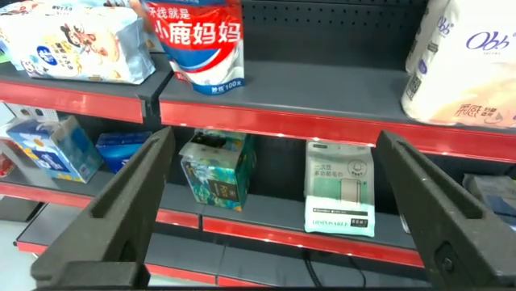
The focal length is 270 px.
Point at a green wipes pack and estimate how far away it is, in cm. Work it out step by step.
Position in the image: (339, 175)
Edges: (305, 189), (373, 189)
Apparent size = 373 - 305 = 68 px
Physical size ≈ 17.2 cm
Distance = focal length · physical size / apparent size = 270 · 17.2 / 68 = 68.3 cm
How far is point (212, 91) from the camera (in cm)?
42.7
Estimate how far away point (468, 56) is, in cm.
30.2
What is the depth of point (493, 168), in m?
0.756
